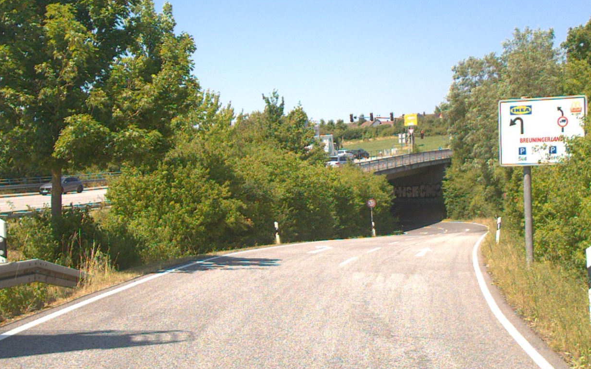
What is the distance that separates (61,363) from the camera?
6.91m

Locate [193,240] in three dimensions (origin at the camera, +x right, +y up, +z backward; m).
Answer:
(-3.30, -1.74, -25.32)

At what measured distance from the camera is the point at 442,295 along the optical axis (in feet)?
41.9

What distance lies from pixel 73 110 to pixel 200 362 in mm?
9592

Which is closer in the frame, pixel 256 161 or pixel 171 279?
pixel 171 279

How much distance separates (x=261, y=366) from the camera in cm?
706

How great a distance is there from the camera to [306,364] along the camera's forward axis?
7.17 meters

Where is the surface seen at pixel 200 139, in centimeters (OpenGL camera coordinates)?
(-427, 192, -3513)

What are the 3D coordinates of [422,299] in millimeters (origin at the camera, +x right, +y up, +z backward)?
(1986, -1713, -12083)

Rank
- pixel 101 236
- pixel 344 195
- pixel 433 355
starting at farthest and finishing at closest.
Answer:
1. pixel 344 195
2. pixel 101 236
3. pixel 433 355

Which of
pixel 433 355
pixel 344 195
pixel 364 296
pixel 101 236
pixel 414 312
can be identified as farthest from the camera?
pixel 344 195

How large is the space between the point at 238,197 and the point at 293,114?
20.4m

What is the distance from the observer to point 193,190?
25421 millimetres

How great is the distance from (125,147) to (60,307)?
5.43 m

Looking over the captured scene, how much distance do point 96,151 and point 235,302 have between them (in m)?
6.27

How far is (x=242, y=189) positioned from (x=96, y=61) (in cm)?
1291

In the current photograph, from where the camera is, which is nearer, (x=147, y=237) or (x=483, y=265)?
(x=483, y=265)

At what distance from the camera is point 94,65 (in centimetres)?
1674

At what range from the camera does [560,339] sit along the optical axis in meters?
8.25

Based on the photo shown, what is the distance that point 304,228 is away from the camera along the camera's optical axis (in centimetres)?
3729

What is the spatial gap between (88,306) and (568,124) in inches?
484

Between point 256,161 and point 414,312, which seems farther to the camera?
point 256,161

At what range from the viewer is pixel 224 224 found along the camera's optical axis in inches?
1043
